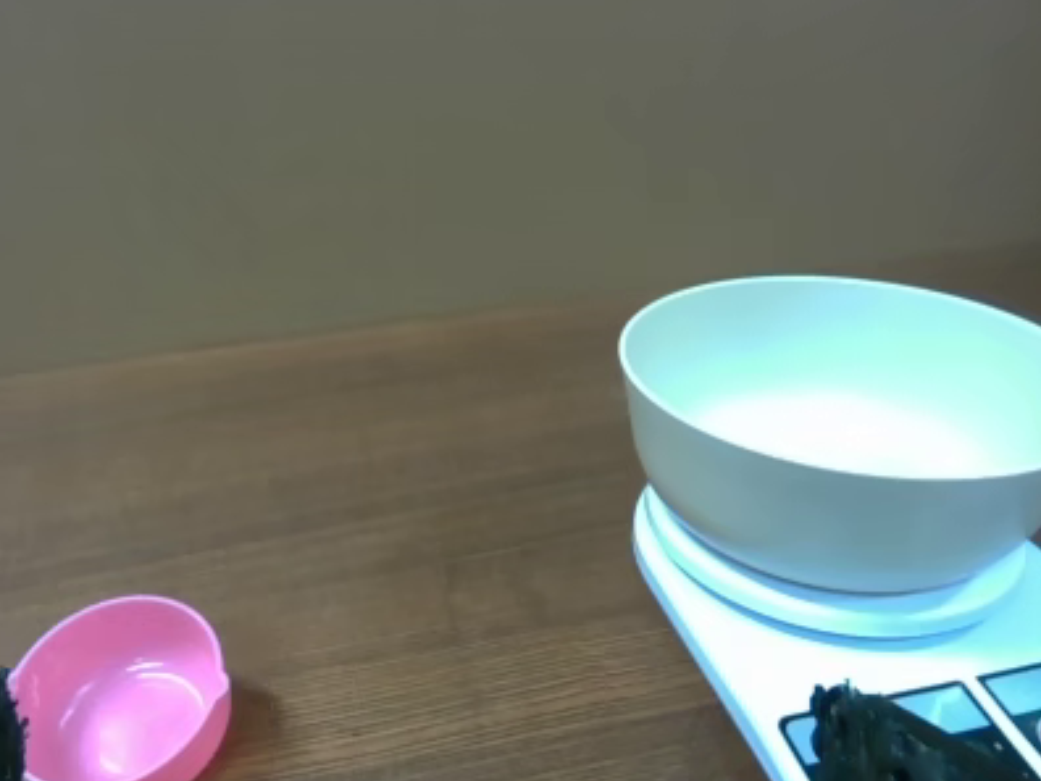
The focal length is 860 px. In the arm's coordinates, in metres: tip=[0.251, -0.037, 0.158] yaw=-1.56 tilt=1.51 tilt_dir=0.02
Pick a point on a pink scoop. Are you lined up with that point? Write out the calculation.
Pink scoop: pixel (122, 708)
Going straight down, the gripper lands: below the image
Gap right in the image ≈ -0.127 m
Gap up in the image ≈ 0.152 m
Image right, in the arm's axes = (cos(yaw), sin(yaw)) = (cos(-1.56), sin(-1.56)) = (0.011, -1.000)
Image up, in the arm's axes = (-sin(yaw), cos(yaw)) = (1.000, 0.011)
Move = gap right * image right + gap up * image up = -0.127 * (0.011, -1.000) + 0.152 * (1.000, 0.011) = (0.151, 0.129) m
Target = tip + move = (0.251, -0.037) + (0.151, 0.129) = (0.402, 0.092) m
Distance to move = sqrt(0.151^2 + 0.129^2) = 0.199 m
Lined up (within 0.02 m)? 0.199 >= 0.02, so no
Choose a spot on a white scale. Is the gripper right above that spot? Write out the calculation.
White scale: pixel (989, 700)
Going straight down, the gripper lands: below the image
Gap right in the image ≈ 0.169 m
Gap up in the image ≈ 0.131 m
Image right, in the arm's axes = (cos(yaw), sin(yaw)) = (cos(-1.56), sin(-1.56)) = (0.011, -1.000)
Image up, in the arm's axes = (-sin(yaw), cos(yaw)) = (1.000, 0.011)
Move = gap right * image right + gap up * image up = 0.169 * (0.011, -1.000) + 0.131 * (1.000, 0.011) = (0.133, -0.168) m
Target = tip + move = (0.251, -0.037) + (0.133, -0.168) = (0.384, -0.205) m
Distance to move = sqrt(0.133^2 + (-0.168)^2) = 0.214 m
Lined up (within 0.02 m)? 0.214 >= 0.02, so no
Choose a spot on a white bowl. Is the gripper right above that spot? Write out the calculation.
White bowl: pixel (868, 432)
Going straight down, the gripper lands: below the image
Gap right in the image ≈ 0.180 m
Gap up in the image ≈ 0.260 m
Image right, in the arm's axes = (cos(yaw), sin(yaw)) = (cos(-1.56), sin(-1.56)) = (0.011, -1.000)
Image up, in the arm's axes = (-sin(yaw), cos(yaw)) = (1.000, 0.011)
Move = gap right * image right + gap up * image up = 0.180 * (0.011, -1.000) + 0.260 * (1.000, 0.011) = (0.262, -0.177) m
Target = tip + move = (0.251, -0.037) + (0.262, -0.177) = (0.513, -0.214) m
Distance to move = sqrt(0.262^2 + (-0.177)^2) = 0.316 m
Lined up (within 0.02 m)? 0.316 >= 0.02, so no
